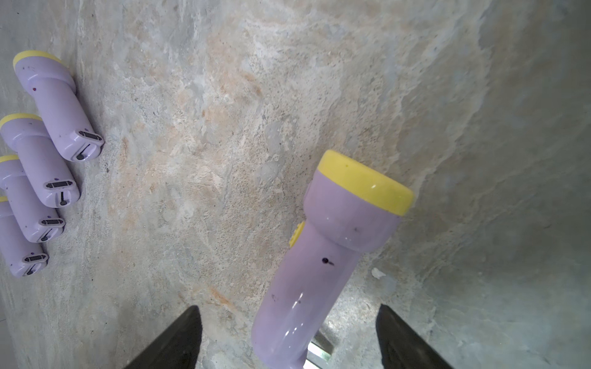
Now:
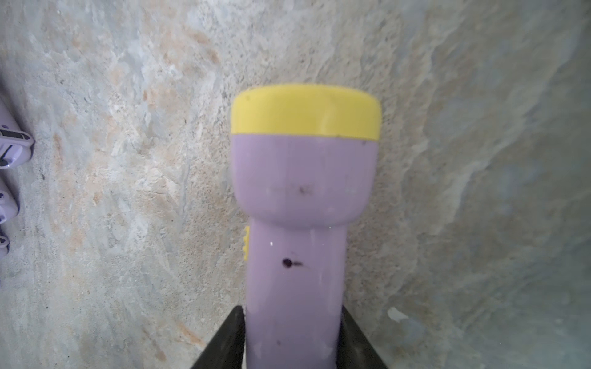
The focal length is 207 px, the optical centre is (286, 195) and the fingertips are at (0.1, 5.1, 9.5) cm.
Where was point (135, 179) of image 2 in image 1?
[188, 174]
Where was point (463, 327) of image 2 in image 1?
[421, 280]
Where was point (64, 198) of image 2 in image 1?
[124, 187]
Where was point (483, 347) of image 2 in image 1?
[434, 294]
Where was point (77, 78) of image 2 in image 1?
[149, 97]
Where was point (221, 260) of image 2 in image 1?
[251, 236]
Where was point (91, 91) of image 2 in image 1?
[160, 108]
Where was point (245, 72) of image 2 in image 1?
[280, 102]
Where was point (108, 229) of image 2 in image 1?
[159, 212]
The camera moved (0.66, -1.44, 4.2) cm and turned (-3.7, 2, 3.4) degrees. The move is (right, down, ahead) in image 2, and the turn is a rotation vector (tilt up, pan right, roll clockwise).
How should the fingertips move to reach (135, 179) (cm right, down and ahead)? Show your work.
In image 1: (188, 174)
Lens distortion: small
Without the rotation = (188, 174) rotated by (3.7, -2, -3.4) degrees = (177, 166)
Shift in x = 177 - 135 = 42 px
Pixels from centre = 177 - 286 = -109 px
Depth = (focal length * move right - pixels from centre * move ahead) / shift = (207 * 0.66 - (-109) * 4.2) / 42 = (136.62 - (-457.8)) / 42 = 594.42 / 42 = 14.2 cm
Right of the camera = (x - centre x) * depth / focal length = (135 - 286) * 14.2 / 207 = -10.4 cm
Down from the camera = (y - centre y) * depth / focal length = (179 - 195) * 14.2 / 207 = -1.1 cm
Offset = (right, down, depth) - fingertips = (-10.4, -1.1, 14.2) - (0.1, 5.1, 9.5) = (-10.5, -6.2, 4.7) cm
If I closed now, would that point be between the fingertips? no
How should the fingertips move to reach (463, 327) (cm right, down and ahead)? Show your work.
In image 1: (421, 280)
Lens distortion: small
Without the rotation = (421, 280) rotated by (3.7, -2, -3.4) degrees = (412, 256)
Shift in y = 256 - 327 = -71 px
Pixels from centre = 256 - 195 = 61 px
Depth = (focal length * move down - pixels from centre * move ahead) / shift = (207 * (-1.44) - 61 * 4.2) / (-71) = (-298.08 - 256.2) / (-71) = -554.28 / (-71) = 7.8 cm
Right of the camera ~ 6.7 cm
Down from the camera ~ 4.6 cm
Offset = (right, down, depth) - fingertips = (6.7, 4.6, 7.8) - (0.1, 5.1, 9.5) = (6.6, -0.5, -1.7) cm
If I closed now, would that point be between the fingertips? no
